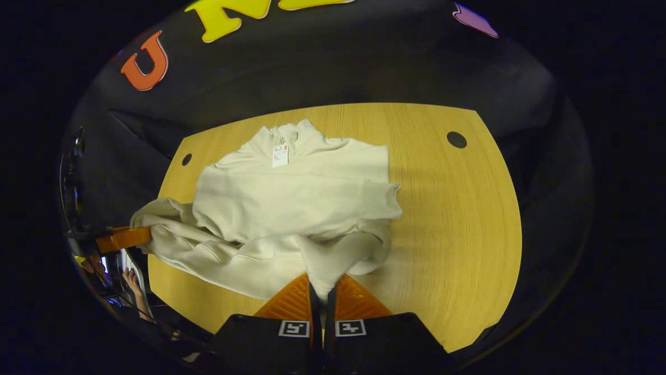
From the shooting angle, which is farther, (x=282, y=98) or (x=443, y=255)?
(x=282, y=98)

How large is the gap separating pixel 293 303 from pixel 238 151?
0.48 metres

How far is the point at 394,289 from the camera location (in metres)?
0.26

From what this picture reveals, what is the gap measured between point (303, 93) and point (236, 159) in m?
0.28

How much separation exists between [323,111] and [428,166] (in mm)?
336

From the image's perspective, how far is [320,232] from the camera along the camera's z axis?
0.31 meters

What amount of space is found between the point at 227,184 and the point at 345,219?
31.8 centimetres

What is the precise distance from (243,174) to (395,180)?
35.9cm

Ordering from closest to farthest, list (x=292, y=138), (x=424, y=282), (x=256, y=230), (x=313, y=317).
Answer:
(x=313, y=317), (x=424, y=282), (x=256, y=230), (x=292, y=138)

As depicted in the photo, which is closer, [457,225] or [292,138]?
[457,225]

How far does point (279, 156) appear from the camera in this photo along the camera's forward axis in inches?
16.47

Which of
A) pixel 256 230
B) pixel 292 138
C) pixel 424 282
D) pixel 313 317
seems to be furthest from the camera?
pixel 292 138

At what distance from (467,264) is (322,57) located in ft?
1.97

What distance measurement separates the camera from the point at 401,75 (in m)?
0.36

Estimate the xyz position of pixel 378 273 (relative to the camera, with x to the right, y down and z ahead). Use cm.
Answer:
(8.3, 17.1, 27.6)

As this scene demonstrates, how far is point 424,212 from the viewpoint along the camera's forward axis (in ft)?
1.02

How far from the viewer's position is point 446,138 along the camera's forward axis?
382 mm

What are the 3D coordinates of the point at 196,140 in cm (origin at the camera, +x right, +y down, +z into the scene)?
(-55.7, -22.7, 56.3)

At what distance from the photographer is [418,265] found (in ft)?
0.88

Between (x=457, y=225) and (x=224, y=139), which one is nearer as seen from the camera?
(x=457, y=225)

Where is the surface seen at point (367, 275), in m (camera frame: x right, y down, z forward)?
(0.063, 0.174, 0.278)

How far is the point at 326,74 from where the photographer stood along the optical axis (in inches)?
15.02

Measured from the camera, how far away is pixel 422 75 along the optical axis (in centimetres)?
34.5
